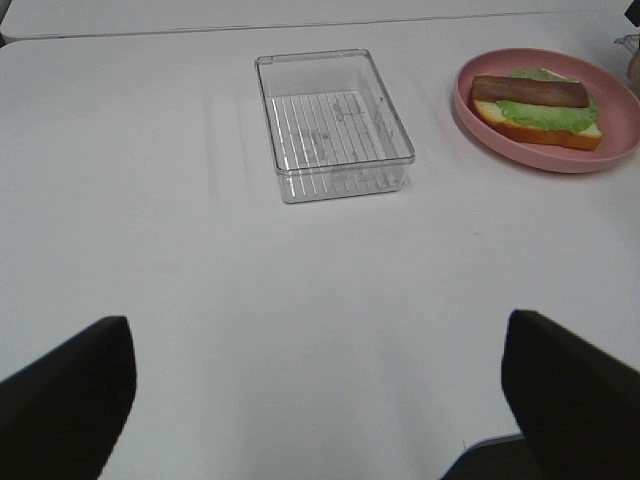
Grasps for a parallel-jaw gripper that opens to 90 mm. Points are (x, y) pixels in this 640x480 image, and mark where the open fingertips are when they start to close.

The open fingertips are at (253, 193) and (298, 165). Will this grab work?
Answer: Yes

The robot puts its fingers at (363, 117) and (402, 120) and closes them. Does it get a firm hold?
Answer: Yes

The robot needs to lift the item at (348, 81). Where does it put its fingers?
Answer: [[250, 139], [286, 135]]

